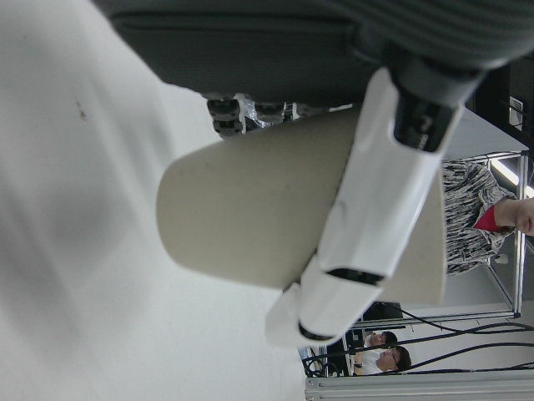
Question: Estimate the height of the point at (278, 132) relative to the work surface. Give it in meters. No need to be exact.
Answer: 0.12

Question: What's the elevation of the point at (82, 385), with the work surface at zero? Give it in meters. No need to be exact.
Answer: 0.00

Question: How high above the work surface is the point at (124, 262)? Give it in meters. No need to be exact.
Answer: 0.00

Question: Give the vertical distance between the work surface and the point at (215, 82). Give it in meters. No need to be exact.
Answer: 0.11

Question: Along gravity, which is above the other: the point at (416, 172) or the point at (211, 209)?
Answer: point at (416, 172)

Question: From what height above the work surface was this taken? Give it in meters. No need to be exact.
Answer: 0.14

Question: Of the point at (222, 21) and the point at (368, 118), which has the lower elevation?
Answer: point at (222, 21)

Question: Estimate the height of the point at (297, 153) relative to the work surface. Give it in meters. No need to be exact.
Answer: 0.12

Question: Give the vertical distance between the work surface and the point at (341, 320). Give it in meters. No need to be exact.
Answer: 0.13

